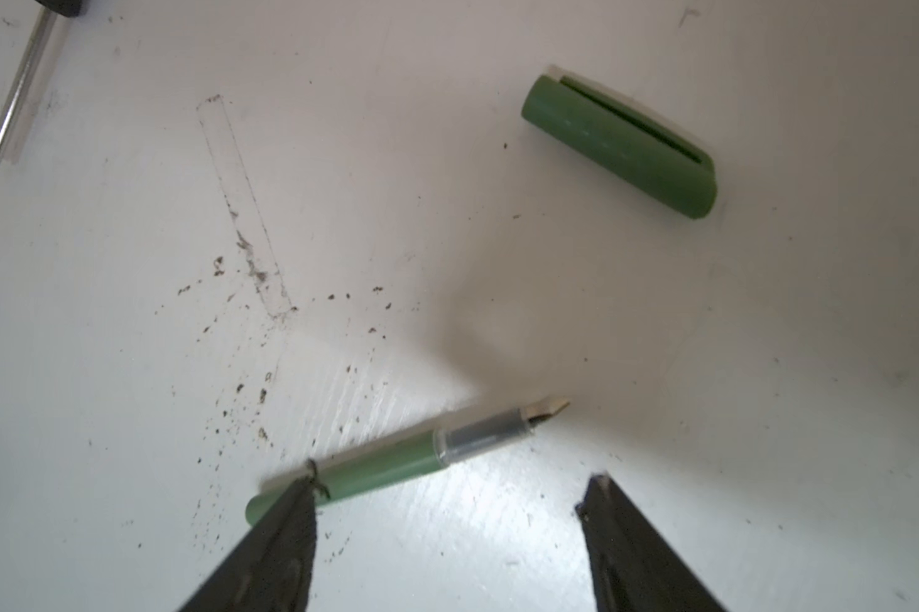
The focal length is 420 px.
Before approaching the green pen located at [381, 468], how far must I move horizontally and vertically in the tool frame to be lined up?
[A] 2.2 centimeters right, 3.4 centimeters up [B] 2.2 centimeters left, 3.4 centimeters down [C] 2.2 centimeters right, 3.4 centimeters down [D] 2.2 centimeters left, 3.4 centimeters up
[B]
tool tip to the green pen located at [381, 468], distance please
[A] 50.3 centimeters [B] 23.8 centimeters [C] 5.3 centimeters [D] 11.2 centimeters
[C]
